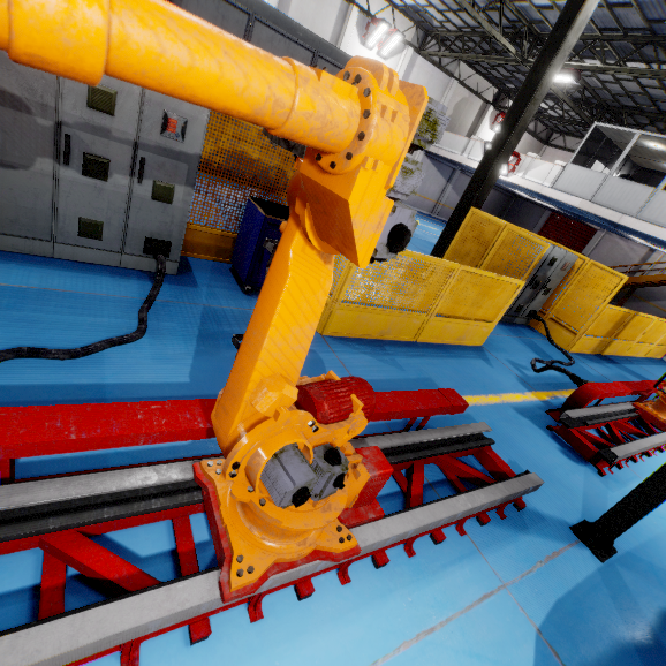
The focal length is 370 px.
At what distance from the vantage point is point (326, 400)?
80.3 inches

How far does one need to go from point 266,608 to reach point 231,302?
3744 mm

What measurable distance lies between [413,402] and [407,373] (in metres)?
1.82

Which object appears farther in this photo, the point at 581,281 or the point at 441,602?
the point at 581,281

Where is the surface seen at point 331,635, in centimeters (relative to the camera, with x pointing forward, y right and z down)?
(220, -1, 181)

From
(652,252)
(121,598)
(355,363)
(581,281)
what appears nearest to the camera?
(121,598)

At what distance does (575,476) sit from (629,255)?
27.8 metres

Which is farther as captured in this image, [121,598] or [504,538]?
[504,538]

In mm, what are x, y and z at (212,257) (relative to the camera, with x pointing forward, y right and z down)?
(6022, -1981, -1240)

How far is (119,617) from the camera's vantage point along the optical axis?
5.21 feet

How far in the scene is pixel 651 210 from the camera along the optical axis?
1503 centimetres

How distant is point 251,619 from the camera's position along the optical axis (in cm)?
210

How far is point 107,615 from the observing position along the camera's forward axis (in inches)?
62.1

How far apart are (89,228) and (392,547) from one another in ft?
15.2

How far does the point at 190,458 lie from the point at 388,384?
2825 mm

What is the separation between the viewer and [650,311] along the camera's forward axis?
24436 millimetres

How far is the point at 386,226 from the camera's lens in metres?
1.22

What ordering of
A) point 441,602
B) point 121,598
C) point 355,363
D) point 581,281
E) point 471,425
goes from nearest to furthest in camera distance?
point 121,598, point 441,602, point 471,425, point 355,363, point 581,281

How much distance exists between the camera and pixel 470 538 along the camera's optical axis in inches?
128

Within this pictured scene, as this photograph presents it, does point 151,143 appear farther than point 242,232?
No

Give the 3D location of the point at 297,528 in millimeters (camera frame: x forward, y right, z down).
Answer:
(1847, -179, 982)

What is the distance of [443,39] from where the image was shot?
70.6 ft

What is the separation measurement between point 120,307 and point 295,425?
3300mm
